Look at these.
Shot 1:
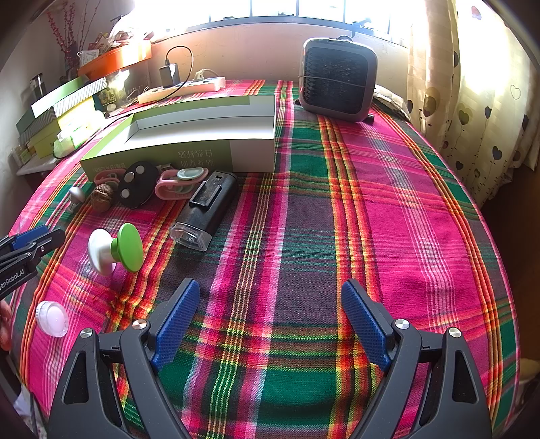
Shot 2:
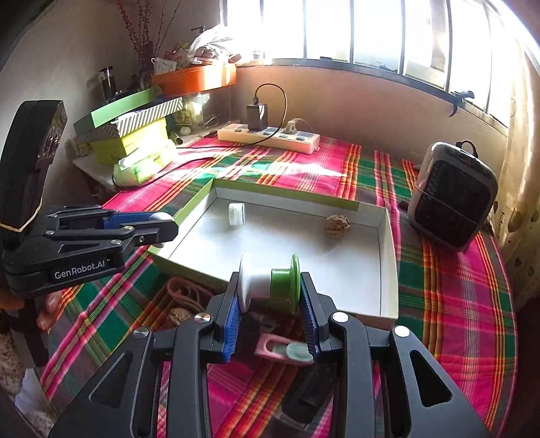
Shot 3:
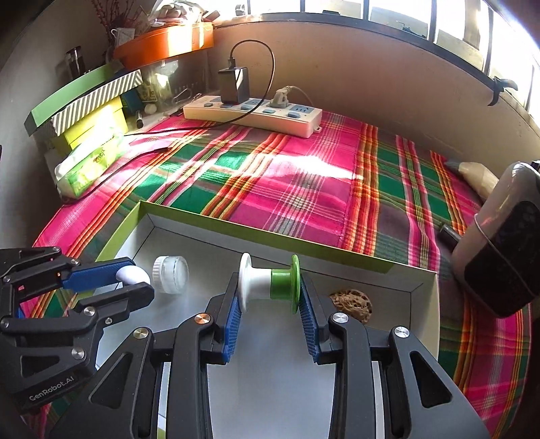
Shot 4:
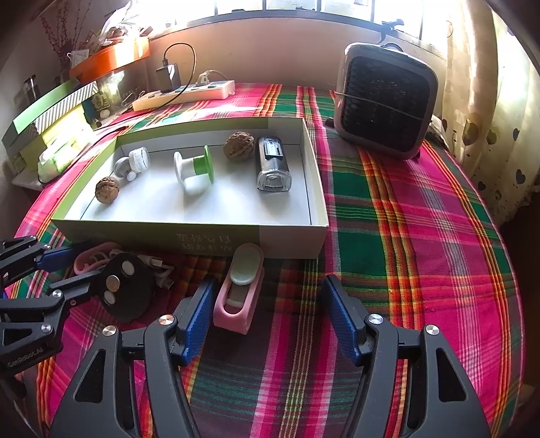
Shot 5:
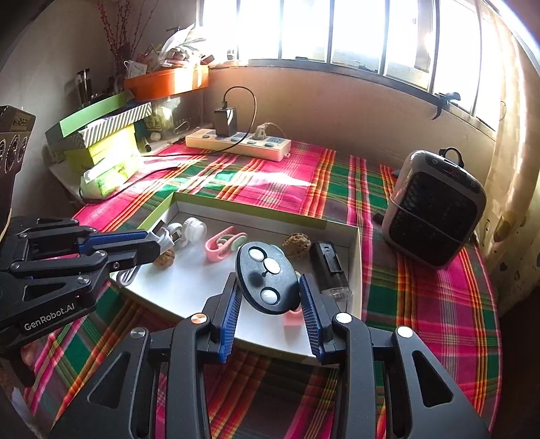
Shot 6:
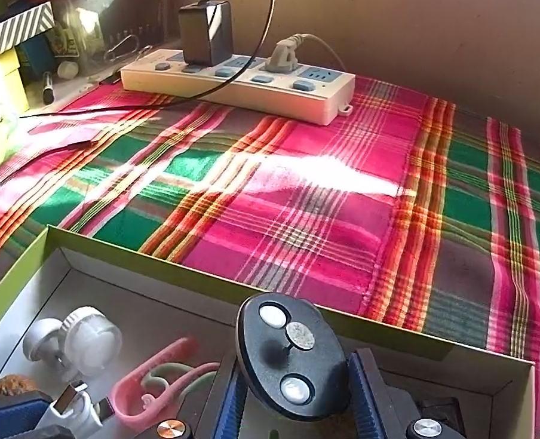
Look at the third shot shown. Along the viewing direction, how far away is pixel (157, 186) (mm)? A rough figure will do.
Estimated at 217 mm.

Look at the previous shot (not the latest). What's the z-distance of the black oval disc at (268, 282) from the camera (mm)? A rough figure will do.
I'd say 108 mm.

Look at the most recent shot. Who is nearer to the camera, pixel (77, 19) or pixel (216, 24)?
Pretty sure it's pixel (216, 24).

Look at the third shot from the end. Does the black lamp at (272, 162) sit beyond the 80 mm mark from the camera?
Yes.

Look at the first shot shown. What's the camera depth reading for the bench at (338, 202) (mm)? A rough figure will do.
Estimated at 163 mm.

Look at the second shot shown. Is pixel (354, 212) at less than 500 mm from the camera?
Yes.

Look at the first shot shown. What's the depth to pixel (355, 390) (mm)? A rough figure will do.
I'd estimate 75 mm.

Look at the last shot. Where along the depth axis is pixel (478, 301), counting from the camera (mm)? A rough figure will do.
170 mm, roughly.

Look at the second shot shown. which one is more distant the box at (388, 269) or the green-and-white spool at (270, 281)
The box sits farther back.

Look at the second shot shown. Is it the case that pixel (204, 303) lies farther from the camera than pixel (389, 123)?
No.

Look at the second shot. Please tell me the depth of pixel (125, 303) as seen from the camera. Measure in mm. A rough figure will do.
I'd estimate 177 mm.

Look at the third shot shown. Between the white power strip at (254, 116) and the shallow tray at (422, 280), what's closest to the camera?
That's the shallow tray.

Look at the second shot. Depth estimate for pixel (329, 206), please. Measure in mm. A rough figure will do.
Somewhere near 252 mm.

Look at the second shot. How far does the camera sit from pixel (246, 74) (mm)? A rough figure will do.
Maybe 542 mm.

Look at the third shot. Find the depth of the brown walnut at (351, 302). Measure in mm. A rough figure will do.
It's roughly 106 mm from the lens.

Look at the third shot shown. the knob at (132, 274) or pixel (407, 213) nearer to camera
The knob at (132, 274) is the nearer one.

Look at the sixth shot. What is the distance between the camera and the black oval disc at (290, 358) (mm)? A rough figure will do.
Approximately 105 mm.

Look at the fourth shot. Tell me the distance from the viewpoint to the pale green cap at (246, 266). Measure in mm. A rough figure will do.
About 110 mm.

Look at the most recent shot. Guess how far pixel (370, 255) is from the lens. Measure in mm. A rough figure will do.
196 mm.

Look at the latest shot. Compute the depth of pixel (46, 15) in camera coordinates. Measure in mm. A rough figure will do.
Estimated at 346 mm.

